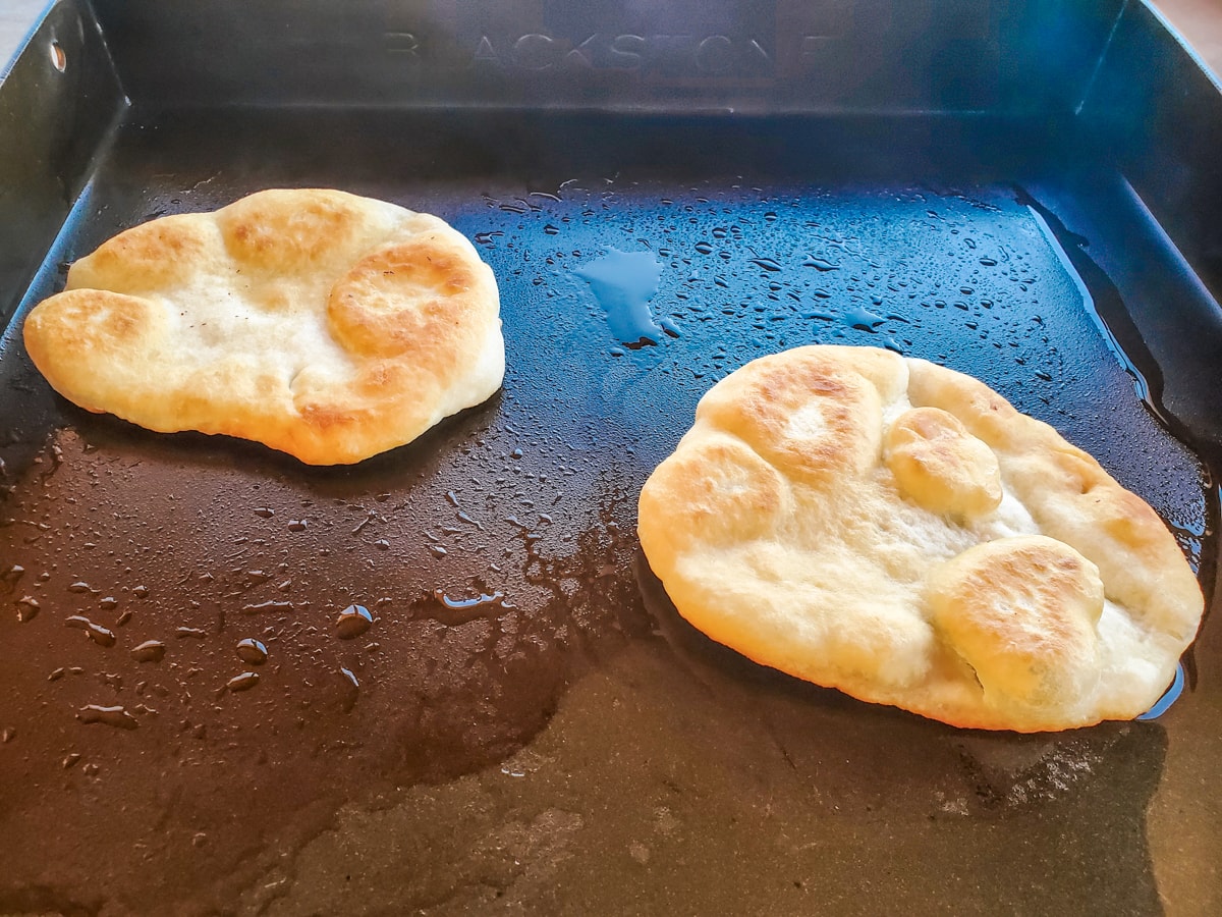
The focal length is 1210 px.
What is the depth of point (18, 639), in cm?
37.8
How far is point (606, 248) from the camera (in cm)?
51.2
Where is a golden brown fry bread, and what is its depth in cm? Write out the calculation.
Pixel: (918, 546)
Opposite edges: (668, 459), (1186, 640)
Size in the image = √((1186 - 668)² + (640 - 459)²) = 549 px
Real size ≈ 17.5 cm
Distance from the camera = focal length · real size / size in the image = 1210 · 17.5 / 549 = 38.6 cm
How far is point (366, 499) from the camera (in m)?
0.417
